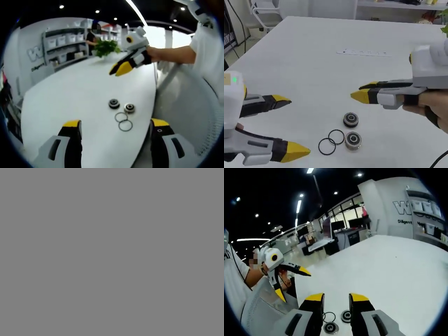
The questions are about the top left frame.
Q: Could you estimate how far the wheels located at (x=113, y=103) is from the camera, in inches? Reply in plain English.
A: The wheels located at (x=113, y=103) is at a depth of 10.8 inches.
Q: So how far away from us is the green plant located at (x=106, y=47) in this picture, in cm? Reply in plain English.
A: Seen from the camera, the green plant located at (x=106, y=47) lies at a depth of 79.7 centimeters.
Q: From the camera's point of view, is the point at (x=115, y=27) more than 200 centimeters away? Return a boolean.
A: true
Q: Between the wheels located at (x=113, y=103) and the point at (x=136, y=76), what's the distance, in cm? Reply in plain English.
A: The wheels located at (x=113, y=103) and the point at (x=136, y=76) sit about 31.8 centimeters from each other.
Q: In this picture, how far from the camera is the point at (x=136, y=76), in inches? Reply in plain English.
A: The camera is separated from the point at (x=136, y=76) by 20.2 inches.
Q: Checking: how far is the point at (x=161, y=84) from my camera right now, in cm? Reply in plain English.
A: The camera is separated from the point at (x=161, y=84) by 34.6 centimeters.
